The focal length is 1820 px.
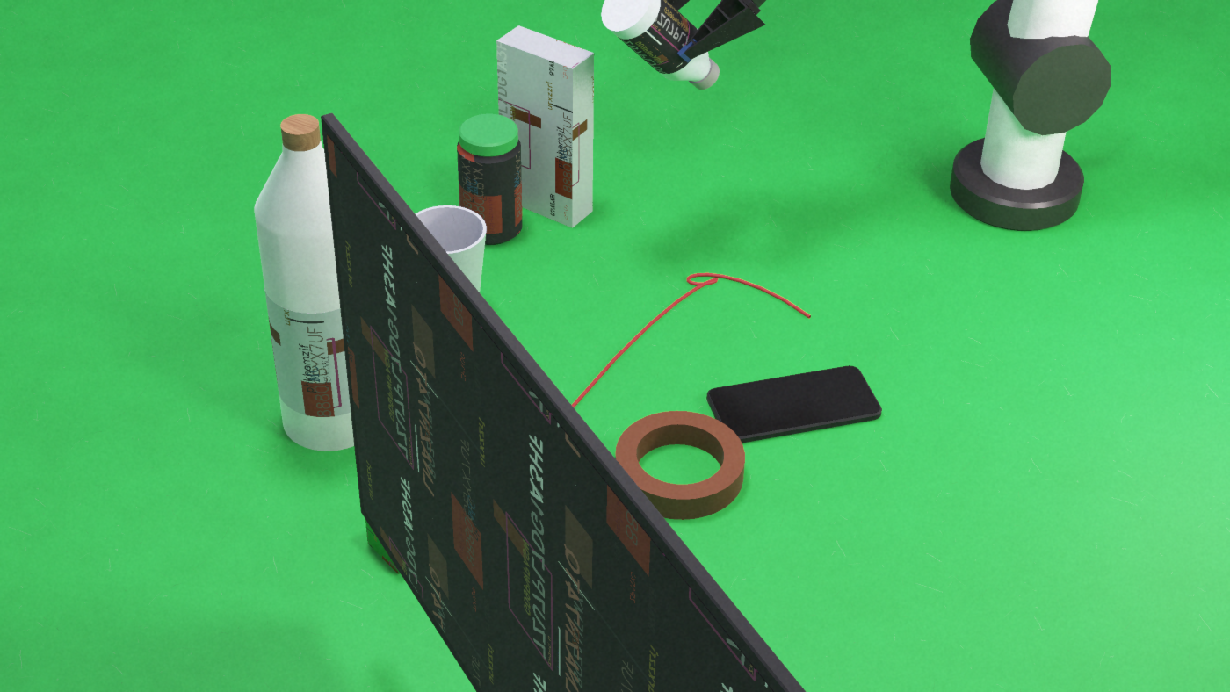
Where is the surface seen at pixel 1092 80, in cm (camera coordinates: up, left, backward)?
(26.0, -46.7, -177.8)

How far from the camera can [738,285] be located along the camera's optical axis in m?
1.794

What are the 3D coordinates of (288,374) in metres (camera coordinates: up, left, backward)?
(-0.024, 0.279, -1.555)

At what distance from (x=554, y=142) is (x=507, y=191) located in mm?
70

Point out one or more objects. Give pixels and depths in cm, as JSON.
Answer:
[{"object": "box", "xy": [550, 120], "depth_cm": 179.8}, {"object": "jar", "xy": [491, 174], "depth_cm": 177.8}]

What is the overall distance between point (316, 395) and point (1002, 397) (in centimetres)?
62.2

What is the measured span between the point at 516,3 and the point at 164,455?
2.819ft

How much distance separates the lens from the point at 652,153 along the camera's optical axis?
77.69 inches

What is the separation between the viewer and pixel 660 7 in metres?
1.646

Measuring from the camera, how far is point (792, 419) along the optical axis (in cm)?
163.1

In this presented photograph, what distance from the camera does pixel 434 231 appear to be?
1725mm

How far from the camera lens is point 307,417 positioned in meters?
1.578

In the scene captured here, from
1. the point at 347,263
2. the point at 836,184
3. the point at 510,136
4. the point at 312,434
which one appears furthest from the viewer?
the point at 836,184

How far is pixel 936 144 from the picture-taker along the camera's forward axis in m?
1.996

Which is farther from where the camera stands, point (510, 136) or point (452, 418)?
point (510, 136)

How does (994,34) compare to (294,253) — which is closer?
(294,253)

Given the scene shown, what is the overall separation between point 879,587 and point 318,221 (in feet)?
1.779

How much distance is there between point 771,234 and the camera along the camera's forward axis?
1.862 m
